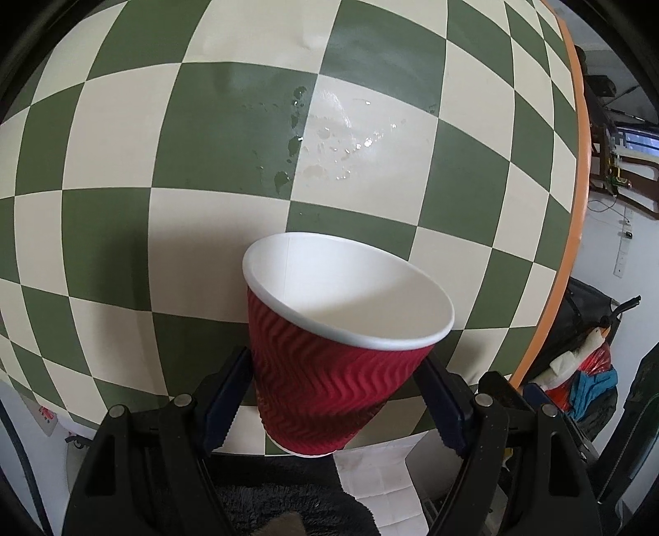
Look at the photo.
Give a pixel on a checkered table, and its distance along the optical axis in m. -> (164, 144), 0.10 m
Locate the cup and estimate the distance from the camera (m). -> (337, 354), 0.07 m
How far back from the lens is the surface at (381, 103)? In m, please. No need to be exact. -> 0.12 m
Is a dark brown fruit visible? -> no
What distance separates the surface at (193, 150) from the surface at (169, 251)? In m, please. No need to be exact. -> 0.06 m
